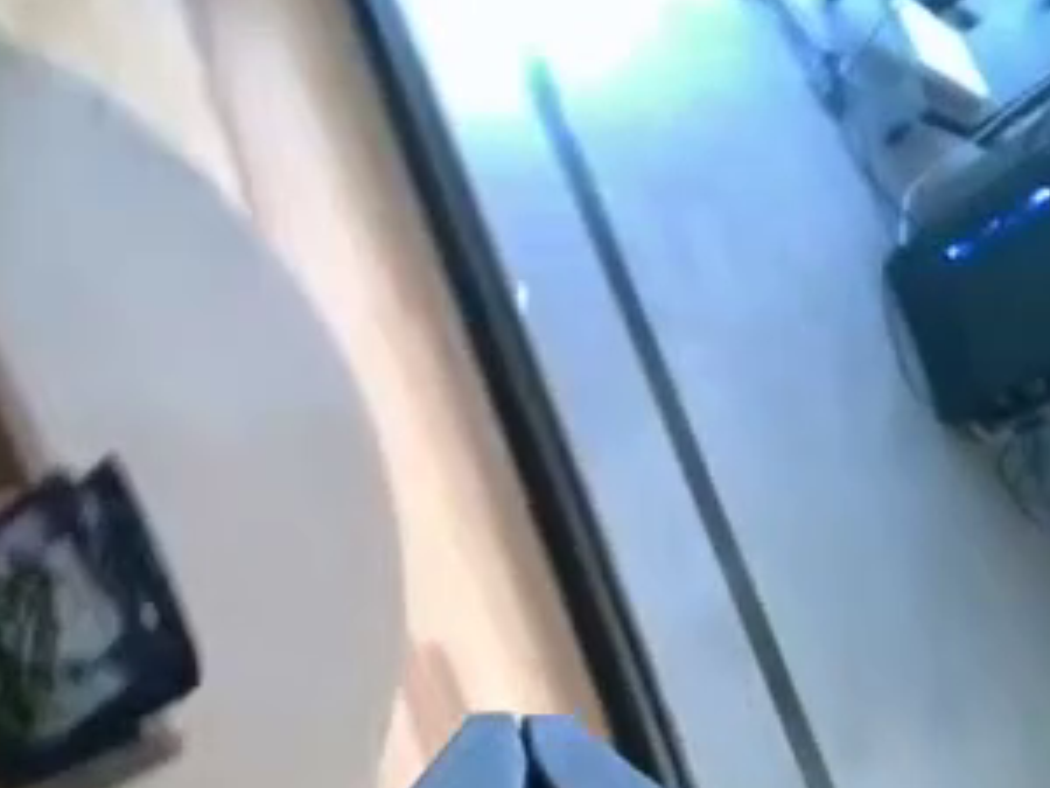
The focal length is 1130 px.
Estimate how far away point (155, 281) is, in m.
0.426
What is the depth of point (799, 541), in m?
2.251
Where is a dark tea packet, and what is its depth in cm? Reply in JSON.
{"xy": [43, 607], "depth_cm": 28.9}
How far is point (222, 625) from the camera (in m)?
0.390
